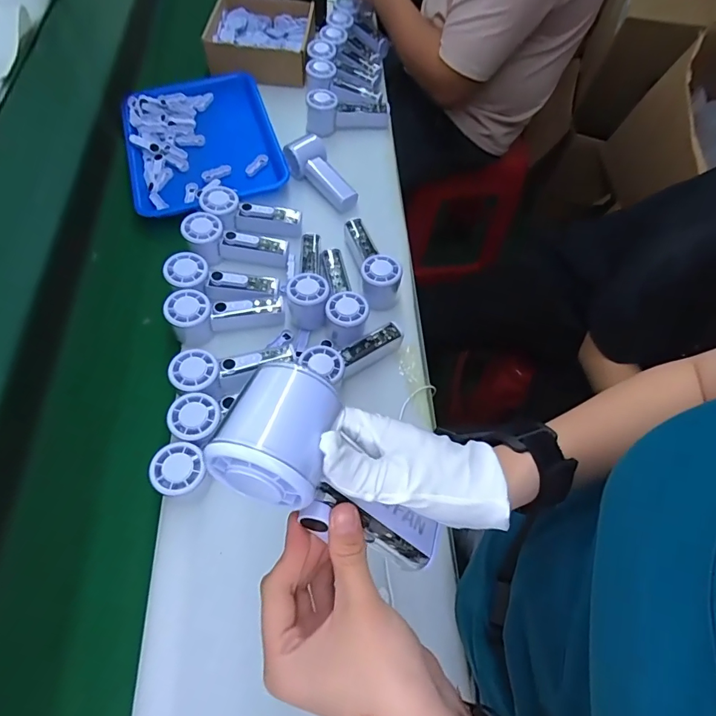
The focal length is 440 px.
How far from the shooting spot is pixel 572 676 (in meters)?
0.265

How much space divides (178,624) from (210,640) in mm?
39

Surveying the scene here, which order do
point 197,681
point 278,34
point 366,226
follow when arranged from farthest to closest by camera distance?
point 278,34
point 366,226
point 197,681

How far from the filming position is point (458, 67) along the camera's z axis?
0.825 meters

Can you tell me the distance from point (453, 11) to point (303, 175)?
39.1 centimetres

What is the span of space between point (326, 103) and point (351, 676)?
2.807ft

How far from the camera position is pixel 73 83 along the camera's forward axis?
111.5cm

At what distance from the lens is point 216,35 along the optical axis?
0.909m

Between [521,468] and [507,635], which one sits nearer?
[521,468]

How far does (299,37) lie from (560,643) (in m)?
1.113

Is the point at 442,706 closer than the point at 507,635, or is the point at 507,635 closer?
the point at 442,706

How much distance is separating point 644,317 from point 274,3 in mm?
972

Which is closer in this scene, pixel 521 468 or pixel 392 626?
pixel 392 626

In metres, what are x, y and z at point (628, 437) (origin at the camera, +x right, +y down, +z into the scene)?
(0.174, 0.051, 0.285)

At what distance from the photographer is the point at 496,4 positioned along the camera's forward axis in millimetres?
740

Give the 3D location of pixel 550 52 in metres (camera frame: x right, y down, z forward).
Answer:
(0.374, -0.593, 0.864)

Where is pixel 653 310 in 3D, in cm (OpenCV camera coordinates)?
(43.7, -7.0, 65.8)

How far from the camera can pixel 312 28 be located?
3.149 ft

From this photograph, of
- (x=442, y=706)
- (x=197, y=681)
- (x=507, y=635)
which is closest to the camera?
(x=442, y=706)

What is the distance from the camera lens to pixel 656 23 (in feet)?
4.004

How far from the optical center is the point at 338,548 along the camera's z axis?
0.228 m

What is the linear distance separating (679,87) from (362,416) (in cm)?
138.9

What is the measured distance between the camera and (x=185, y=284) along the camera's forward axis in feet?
1.961
